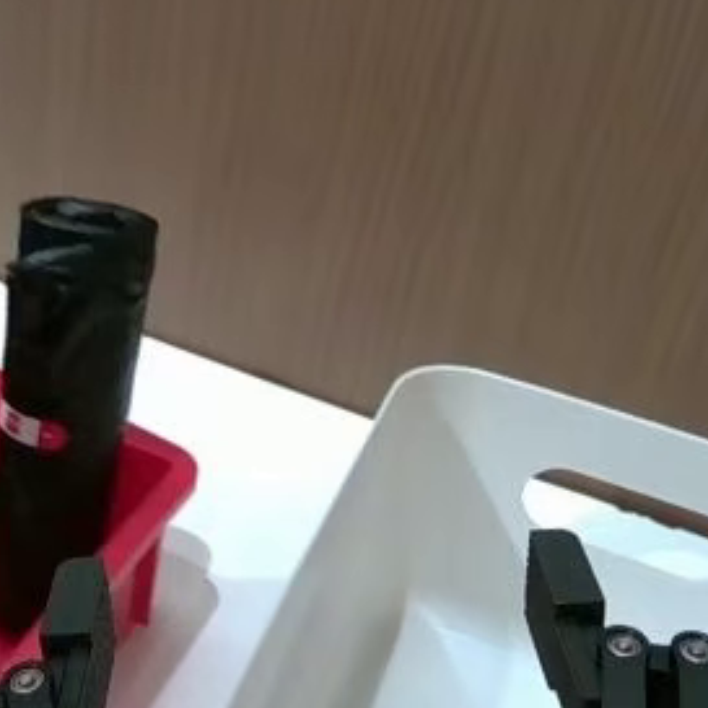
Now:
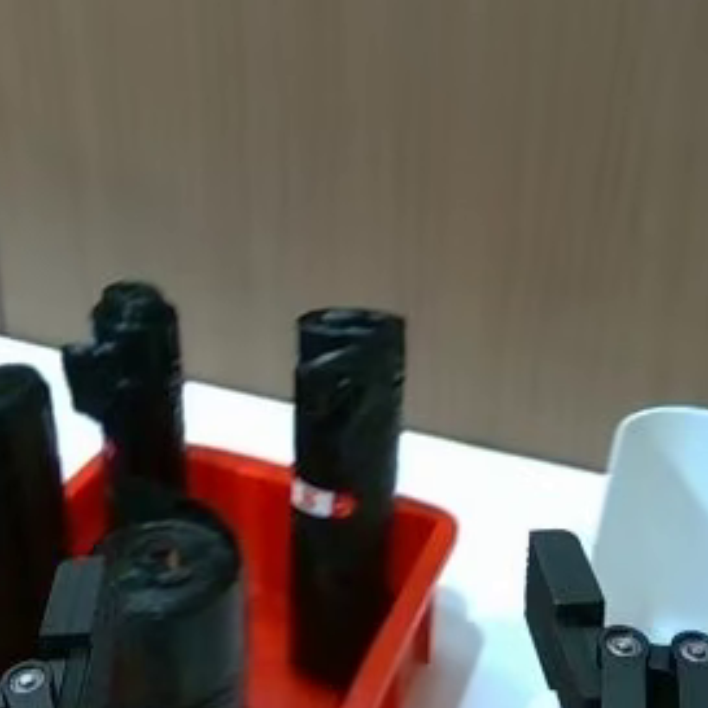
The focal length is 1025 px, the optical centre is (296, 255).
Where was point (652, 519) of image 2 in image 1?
[422, 489]
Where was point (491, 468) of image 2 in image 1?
[277, 406]
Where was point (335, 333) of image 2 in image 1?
[68, 227]
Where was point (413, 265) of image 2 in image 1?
[220, 170]
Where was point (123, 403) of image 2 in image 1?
out of view
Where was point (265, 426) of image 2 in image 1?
hidden
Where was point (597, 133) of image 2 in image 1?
[438, 45]
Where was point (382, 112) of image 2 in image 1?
out of view
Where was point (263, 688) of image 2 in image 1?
out of view
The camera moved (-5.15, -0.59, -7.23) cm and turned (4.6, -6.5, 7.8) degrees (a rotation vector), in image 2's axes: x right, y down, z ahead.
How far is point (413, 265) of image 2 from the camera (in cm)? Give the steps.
Same point in image 1: (220, 170)
Lens distortion: small
Corrected for the turn = (220, 170) rotated by (-4.6, 6.5, -7.8) degrees = (331, 256)
Disparity in x = 331 - 413 = -82 px
Pixels from centre = 331 - 296 = 35 px
Depth = (focal length * move right - pixels from centre * move ahead) / disparity = (1025 * (-5.15) - 35 * (-7.23)) / (-82) = (-5278.75 - (-253.05)) / (-82) = -5025.7 / (-82) = 61.3 cm
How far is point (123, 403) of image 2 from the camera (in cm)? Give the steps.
Same point in image 1: out of view, so can't triangulate
Depth ~ 44.5 cm
